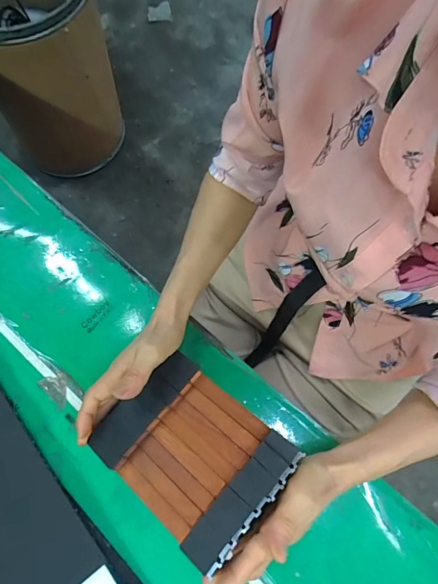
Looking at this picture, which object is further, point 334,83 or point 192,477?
point 192,477

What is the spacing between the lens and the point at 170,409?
322mm

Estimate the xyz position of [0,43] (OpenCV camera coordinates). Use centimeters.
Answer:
(-51.1, -57.0, 82.1)

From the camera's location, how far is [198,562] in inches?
9.89

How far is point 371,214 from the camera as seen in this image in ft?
0.79

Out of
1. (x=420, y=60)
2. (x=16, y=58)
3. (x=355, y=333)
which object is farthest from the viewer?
(x=16, y=58)

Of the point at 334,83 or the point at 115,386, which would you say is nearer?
the point at 334,83

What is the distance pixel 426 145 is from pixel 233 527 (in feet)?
0.91

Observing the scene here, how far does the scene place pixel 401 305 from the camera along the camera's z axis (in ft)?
0.87

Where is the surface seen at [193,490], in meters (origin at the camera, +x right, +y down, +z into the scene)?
(-0.023, 0.173, 0.287)

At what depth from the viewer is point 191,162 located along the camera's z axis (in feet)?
4.26

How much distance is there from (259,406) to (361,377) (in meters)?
0.17

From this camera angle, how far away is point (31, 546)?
289 mm

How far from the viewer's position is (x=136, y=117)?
53.19 inches

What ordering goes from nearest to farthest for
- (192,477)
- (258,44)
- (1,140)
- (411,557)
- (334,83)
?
(334,83)
(258,44)
(192,477)
(411,557)
(1,140)

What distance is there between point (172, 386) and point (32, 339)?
0.604ft

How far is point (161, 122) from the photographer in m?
1.37

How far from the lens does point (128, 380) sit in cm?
28.6

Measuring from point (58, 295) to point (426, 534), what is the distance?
1.495ft

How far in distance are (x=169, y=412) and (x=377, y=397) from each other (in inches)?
12.28

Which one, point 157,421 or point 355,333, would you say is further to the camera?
point 355,333

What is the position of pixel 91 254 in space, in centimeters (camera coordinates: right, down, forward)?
(-15.7, -4.3, 42.0)

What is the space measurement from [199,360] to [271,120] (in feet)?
0.79
